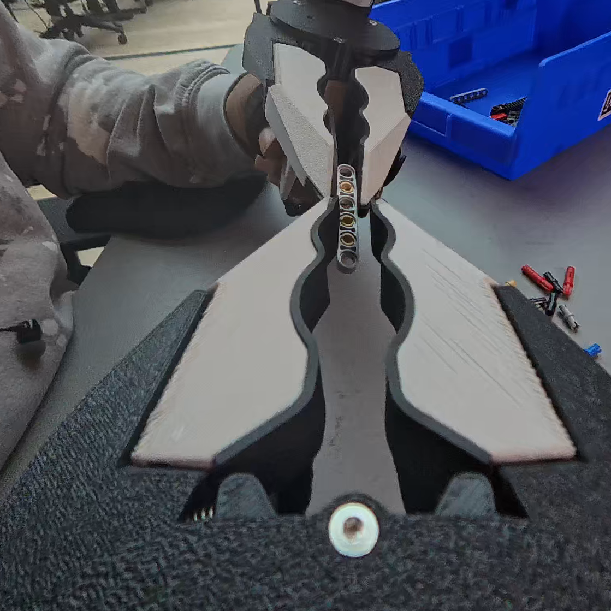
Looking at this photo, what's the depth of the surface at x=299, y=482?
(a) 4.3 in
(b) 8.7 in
b
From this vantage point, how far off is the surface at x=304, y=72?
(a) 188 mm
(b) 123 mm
a
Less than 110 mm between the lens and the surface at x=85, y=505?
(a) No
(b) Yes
b
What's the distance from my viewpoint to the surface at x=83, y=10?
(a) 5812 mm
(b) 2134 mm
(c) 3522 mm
c
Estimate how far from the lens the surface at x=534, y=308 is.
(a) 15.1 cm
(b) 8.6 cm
b
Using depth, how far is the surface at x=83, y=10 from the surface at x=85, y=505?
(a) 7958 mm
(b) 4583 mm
b
